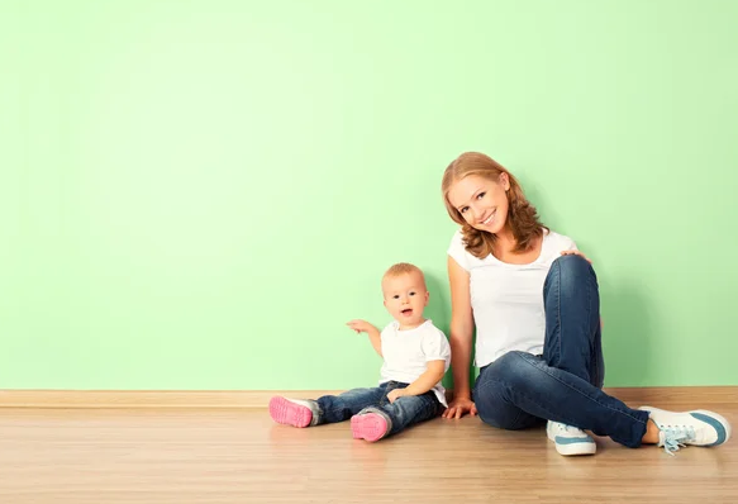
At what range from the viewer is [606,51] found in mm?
2051

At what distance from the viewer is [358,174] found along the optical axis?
2082 millimetres

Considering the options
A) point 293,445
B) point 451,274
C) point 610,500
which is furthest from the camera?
point 451,274

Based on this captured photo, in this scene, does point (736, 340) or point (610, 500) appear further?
point (736, 340)

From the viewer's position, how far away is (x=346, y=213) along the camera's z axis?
6.85 feet

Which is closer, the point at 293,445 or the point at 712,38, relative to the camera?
the point at 293,445

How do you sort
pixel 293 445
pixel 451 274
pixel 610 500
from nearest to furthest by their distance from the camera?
pixel 610 500, pixel 293 445, pixel 451 274

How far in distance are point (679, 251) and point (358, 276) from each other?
0.91 metres

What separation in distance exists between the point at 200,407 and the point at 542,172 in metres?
1.18

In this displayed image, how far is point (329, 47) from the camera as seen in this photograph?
2.07m

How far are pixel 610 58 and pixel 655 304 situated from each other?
0.71 meters

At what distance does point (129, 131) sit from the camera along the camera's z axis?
2.10 meters

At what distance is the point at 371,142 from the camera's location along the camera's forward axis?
6.81 ft

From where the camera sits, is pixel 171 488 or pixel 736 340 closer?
pixel 171 488

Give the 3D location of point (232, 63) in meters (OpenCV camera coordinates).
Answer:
(-0.39, -0.54, 2.08)

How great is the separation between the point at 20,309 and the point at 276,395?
2.60 ft

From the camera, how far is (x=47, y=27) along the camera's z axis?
2.10 metres

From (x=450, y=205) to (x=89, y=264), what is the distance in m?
1.05

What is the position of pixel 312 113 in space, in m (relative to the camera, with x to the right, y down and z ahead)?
(-0.16, -0.40, 2.08)

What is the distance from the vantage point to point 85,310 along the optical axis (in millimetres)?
2105

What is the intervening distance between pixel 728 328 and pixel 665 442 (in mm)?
714

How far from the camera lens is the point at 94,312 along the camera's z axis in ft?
6.91

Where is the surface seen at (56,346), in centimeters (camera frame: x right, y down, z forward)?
(-91, 27, 211)
